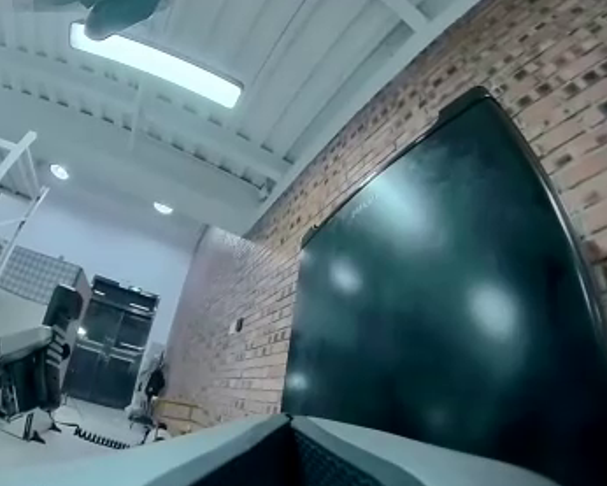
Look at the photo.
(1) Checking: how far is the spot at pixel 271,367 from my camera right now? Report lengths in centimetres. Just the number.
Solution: 120.1
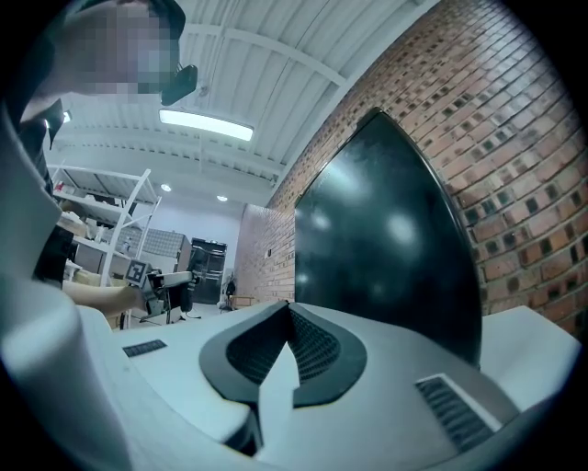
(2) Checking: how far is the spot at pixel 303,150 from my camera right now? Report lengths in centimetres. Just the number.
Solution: 152.6
